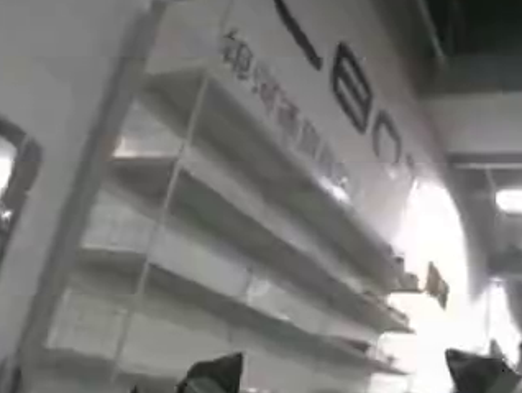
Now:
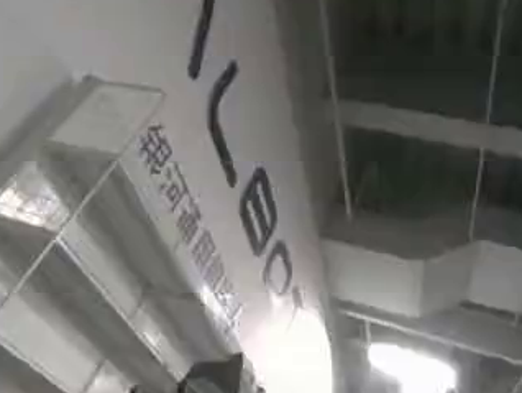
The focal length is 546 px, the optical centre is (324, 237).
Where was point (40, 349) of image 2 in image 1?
[198, 267]
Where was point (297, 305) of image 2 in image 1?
[413, 171]
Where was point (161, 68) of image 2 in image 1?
out of view
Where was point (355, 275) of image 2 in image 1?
[465, 125]
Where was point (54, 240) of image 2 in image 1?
[178, 167]
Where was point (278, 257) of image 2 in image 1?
[382, 128]
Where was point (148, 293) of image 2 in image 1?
[271, 194]
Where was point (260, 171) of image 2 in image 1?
[342, 47]
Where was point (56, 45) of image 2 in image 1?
out of view
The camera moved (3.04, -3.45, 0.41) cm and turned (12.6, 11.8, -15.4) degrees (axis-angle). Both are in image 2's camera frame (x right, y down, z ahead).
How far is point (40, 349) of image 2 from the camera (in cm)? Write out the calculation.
In image 1: (198, 267)
Lens distortion: small
Corrected for the turn = (198, 267) rotated by (-12.6, -11.8, 15.4) degrees = (45, 342)
Shift in y = 342 - 349 = -7 px, too small to triangulate
Depth by eye ≈ 227.8 cm
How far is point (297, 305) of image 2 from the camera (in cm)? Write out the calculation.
In image 1: (413, 171)
Lens distortion: small
Corrected for the turn = (413, 171) rotated by (-12.6, -11.8, 15.4) degrees = (299, 301)
Shift in y = 301 - 305 = -4 px, too small to triangulate
Depth by eye ≈ 528.5 cm
